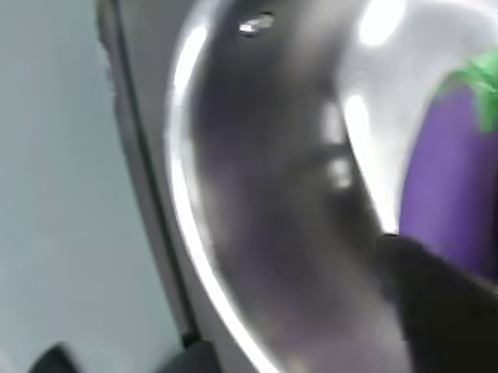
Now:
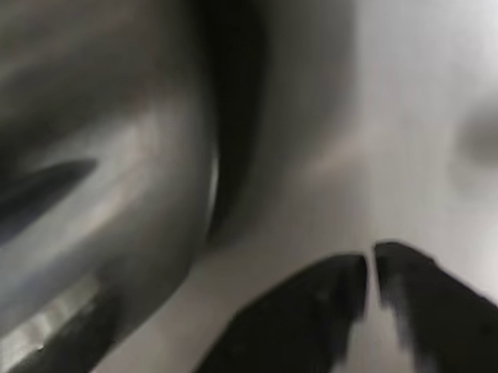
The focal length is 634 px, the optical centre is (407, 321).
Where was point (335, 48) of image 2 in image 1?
out of view
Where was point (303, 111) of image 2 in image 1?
out of view
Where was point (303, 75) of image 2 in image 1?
out of view
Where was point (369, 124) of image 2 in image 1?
out of view
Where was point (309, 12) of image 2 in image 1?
out of view
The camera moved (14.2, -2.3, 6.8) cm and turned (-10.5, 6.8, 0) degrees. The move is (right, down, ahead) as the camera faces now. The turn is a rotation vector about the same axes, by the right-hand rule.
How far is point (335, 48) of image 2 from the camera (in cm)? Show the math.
Match in image 1: out of view, so can't triangulate
Depth by eye ~ 13.5 cm
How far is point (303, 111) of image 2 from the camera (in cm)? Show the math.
Match in image 1: out of view, so can't triangulate
Depth by eye ~ 15.2 cm
